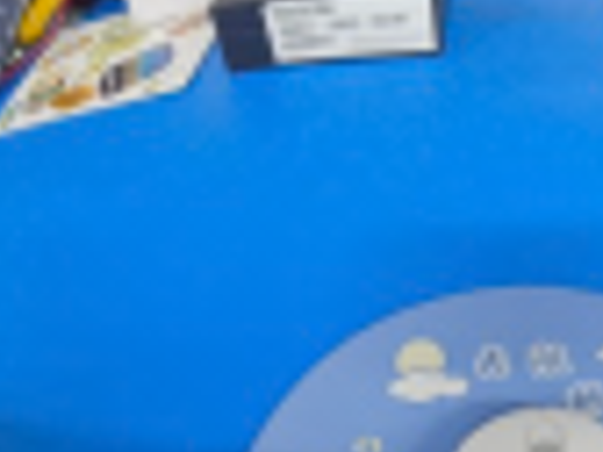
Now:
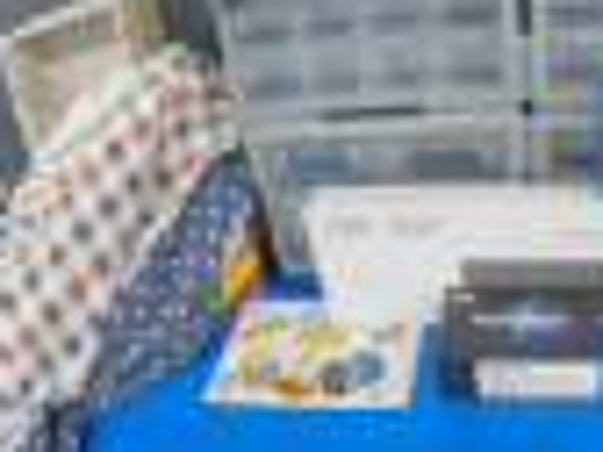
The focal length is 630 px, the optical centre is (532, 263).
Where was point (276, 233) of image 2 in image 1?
out of view
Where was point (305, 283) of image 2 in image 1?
out of view
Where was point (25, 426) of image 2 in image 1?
out of view
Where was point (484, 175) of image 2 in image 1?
out of view
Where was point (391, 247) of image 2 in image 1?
out of view
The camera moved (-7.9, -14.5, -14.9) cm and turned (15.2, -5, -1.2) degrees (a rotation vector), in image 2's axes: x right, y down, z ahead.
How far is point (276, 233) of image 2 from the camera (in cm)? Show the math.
In image 1: out of view, so can't triangulate
Depth ≈ 64.1 cm
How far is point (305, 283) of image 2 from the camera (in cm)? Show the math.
In image 1: out of view, so can't triangulate
Depth ≈ 68.2 cm
